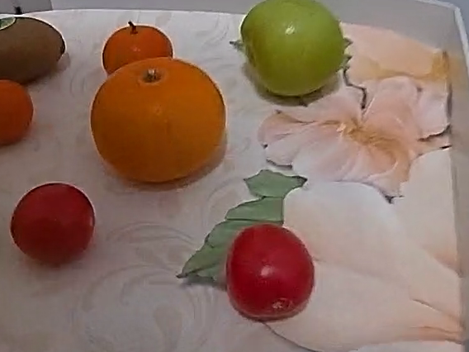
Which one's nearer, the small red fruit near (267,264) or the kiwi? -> The small red fruit.
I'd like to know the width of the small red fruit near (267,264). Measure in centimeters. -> 3cm.
